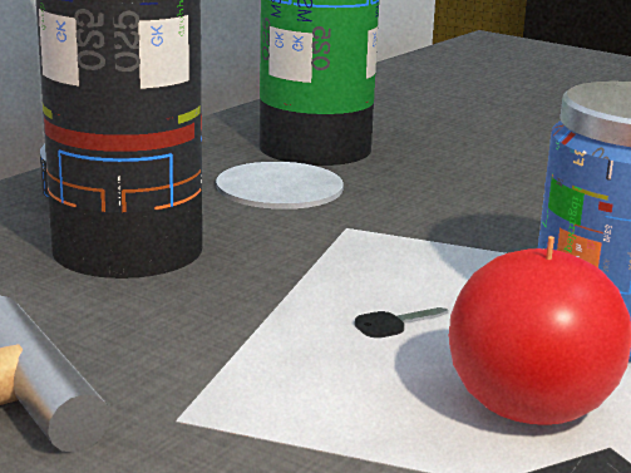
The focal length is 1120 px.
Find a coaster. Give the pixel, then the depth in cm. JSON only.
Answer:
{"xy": [280, 185], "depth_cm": 78.5}

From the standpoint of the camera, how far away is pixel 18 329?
522mm

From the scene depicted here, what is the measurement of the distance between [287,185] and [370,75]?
0.384ft

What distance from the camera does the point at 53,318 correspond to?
1.944 feet

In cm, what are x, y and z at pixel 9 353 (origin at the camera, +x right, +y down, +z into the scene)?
(-13.5, 5.2, 50.3)

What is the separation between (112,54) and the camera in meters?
0.59

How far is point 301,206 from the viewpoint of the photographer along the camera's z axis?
755 millimetres

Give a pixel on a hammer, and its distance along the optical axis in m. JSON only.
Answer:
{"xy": [4, 380], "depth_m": 0.497}

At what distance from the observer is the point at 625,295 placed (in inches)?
21.38

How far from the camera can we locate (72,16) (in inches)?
23.20

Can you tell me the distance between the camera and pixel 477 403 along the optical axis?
1.707ft

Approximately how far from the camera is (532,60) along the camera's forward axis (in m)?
1.20

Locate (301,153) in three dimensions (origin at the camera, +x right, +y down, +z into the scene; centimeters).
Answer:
(-1.0, -6.2, 83.8)
